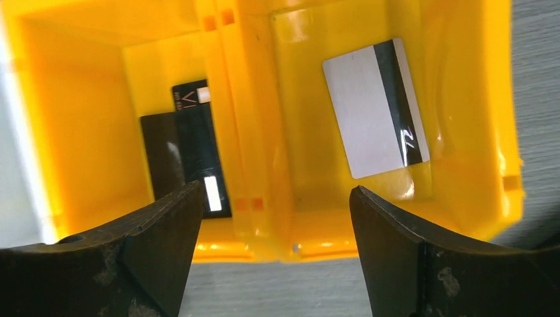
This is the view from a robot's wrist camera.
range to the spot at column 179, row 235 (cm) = 11
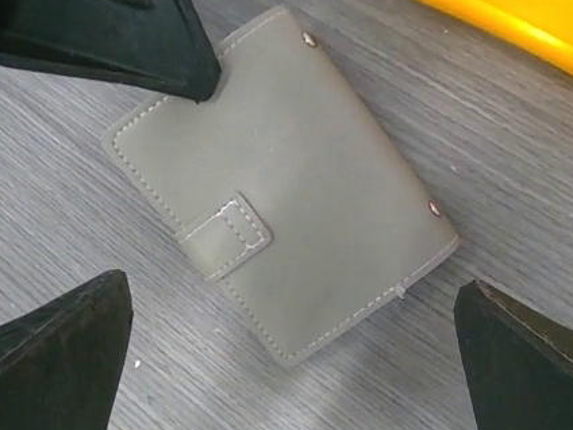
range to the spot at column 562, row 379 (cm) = 9
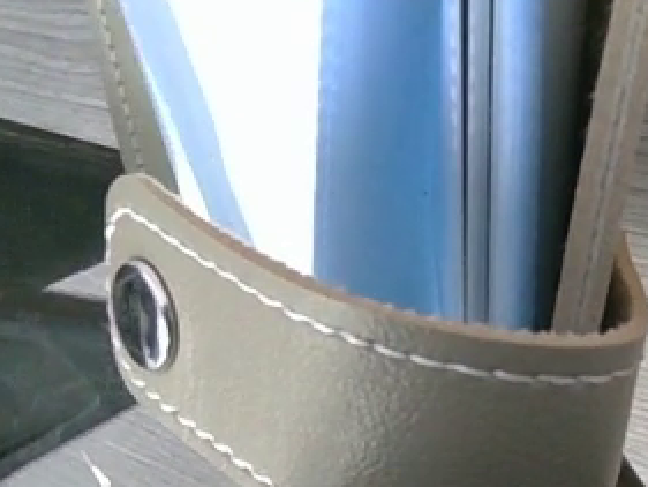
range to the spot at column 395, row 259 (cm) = 9
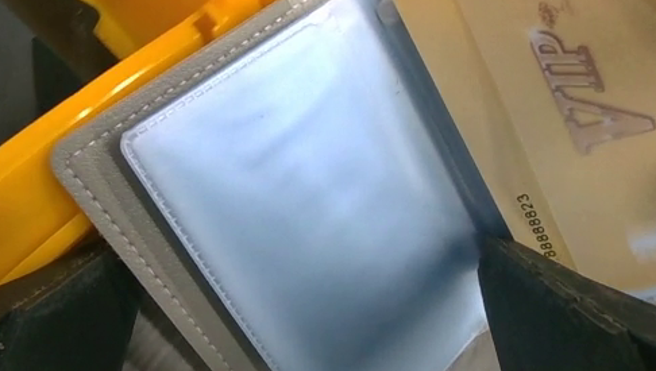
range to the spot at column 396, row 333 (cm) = 14
